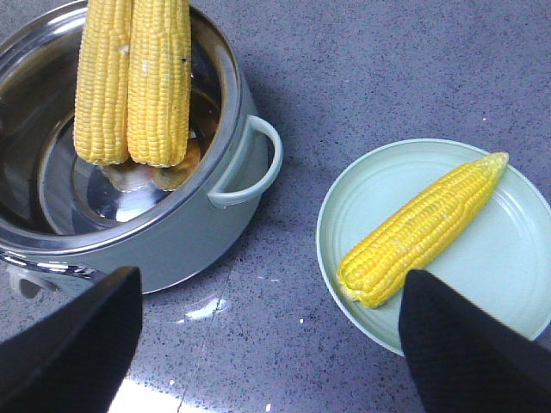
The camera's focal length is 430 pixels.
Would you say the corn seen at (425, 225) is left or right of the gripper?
Right
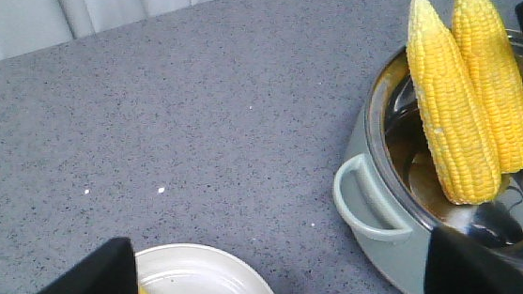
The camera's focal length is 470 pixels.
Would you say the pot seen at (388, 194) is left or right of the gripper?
Right
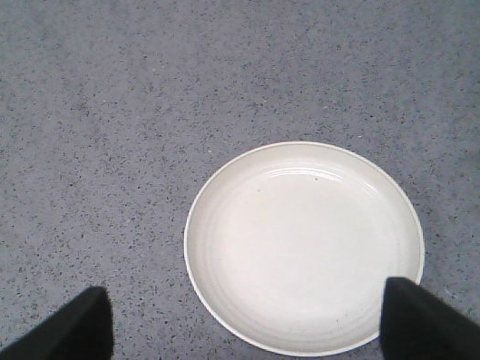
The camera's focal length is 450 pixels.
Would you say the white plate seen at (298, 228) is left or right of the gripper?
Right
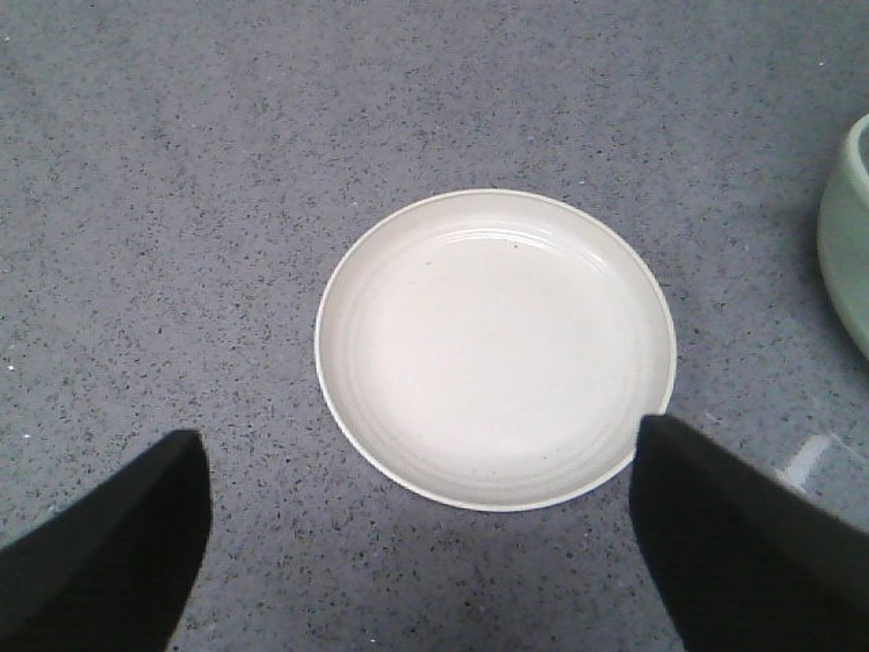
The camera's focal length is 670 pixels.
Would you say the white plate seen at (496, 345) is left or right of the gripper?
Right
